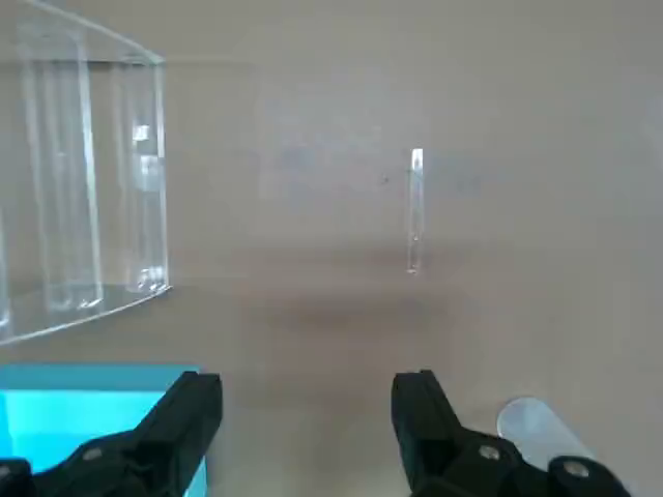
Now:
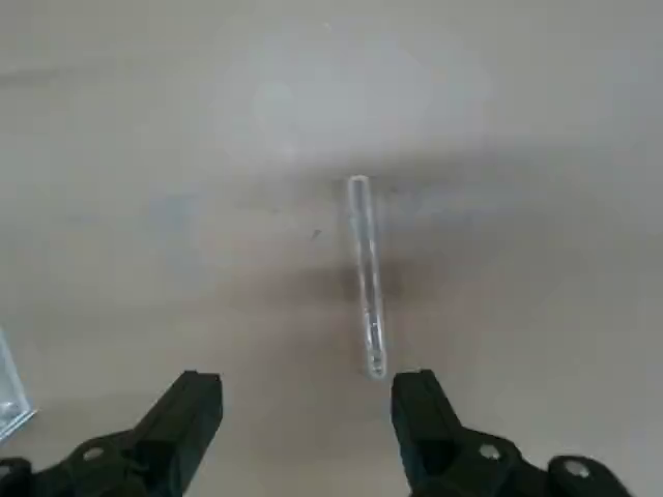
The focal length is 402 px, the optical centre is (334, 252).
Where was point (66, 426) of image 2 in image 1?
[192, 299]
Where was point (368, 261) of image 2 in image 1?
[417, 196]
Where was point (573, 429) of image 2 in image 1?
[530, 323]
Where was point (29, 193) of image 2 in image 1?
[211, 133]
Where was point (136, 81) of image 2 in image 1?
[296, 74]
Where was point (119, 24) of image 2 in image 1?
[293, 42]
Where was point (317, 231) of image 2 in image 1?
[389, 177]
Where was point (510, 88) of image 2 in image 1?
[507, 107]
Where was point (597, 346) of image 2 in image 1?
[546, 267]
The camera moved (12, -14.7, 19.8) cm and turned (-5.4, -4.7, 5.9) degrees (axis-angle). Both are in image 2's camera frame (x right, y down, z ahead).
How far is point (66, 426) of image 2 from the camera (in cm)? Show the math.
Same point in image 1: (192, 299)
Lens distortion: small
Corrected for the turn = (192, 299) rotated by (5.4, 4.7, -5.9) degrees = (232, 272)
Shift in x = 232 - 66 = 166 px
Pixels from centre = 232 - 334 = -102 px
Depth = (focal length * move right - pixels from centre * move ahead) / shift = (402 * 12 - (-102) * 19.8) / 166 = (4824 - (-2019.6)) / 166 = 6843.6 / 166 = 41.2 cm
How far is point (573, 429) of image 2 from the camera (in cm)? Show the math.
Same point in image 1: (530, 323)
Lens distortion: small
Corrected for the turn = (530, 323) rotated by (5.4, 4.7, -5.9) degrees = (575, 264)
Shift in y = 264 - 429 = -165 px
Pixels from centre = 264 - 252 = 12 px
Depth = (focal length * move down - pixels from centre * move ahead) / shift = (402 * (-14.7) - 12 * 19.8) / (-165) = (-5909.4 - 237.6) / (-165) = -6147 / (-165) = 37.3 cm
